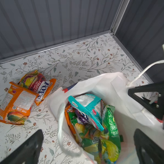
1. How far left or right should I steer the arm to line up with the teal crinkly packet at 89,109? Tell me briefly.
0.2 inches right to line up with the teal crinkly packet at 89,109.
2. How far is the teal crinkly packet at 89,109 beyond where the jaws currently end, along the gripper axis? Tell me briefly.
Still 5.3 inches.
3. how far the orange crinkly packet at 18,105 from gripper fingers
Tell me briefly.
It measures 14.9 inches.
